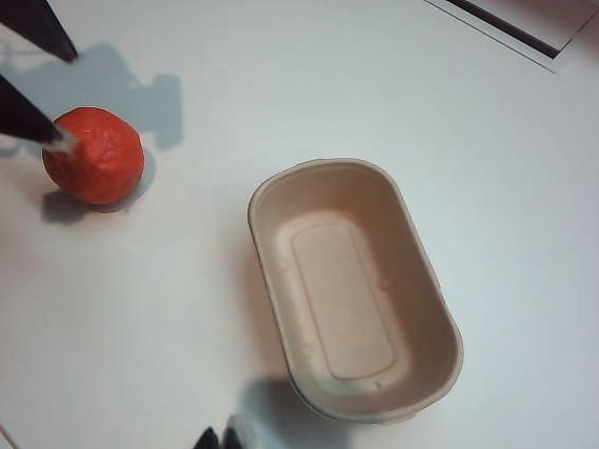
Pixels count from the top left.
The remaining forward travel before the fingers are even with the orange is 27.2 cm.
The arm's lateral step to align the jaws with the orange is 12.4 cm to the left.
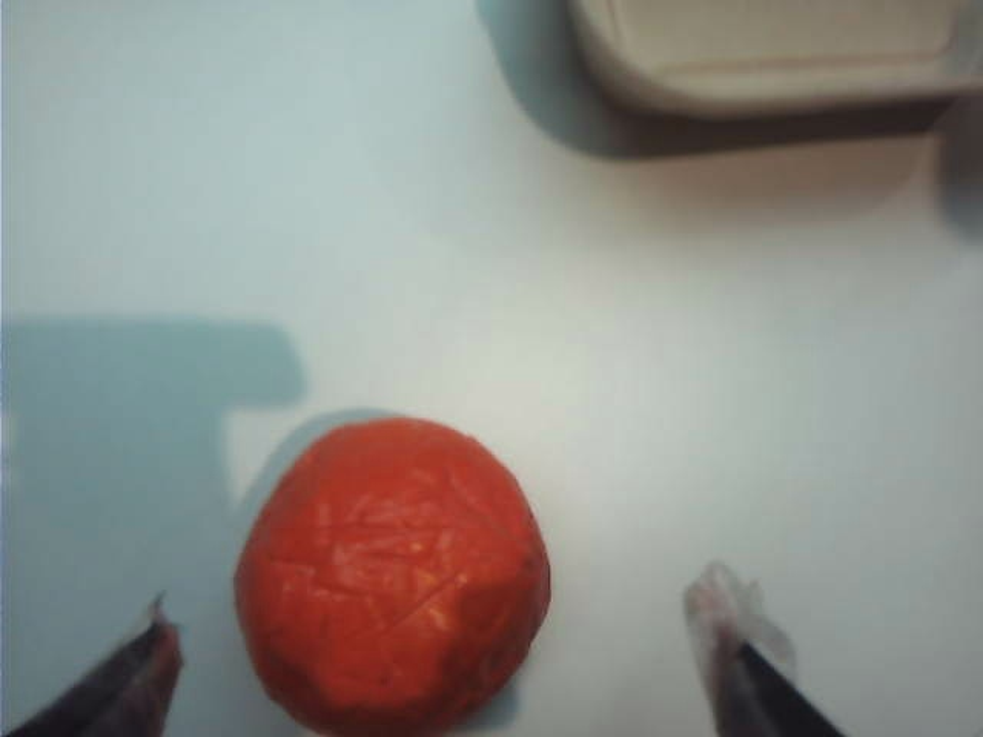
The remaining forward travel before the fingers are even with the orange @ (395, 576) is 3.4 cm.
The arm's lateral step to align the jaws with the orange @ (395, 576) is 1.2 cm to the left.
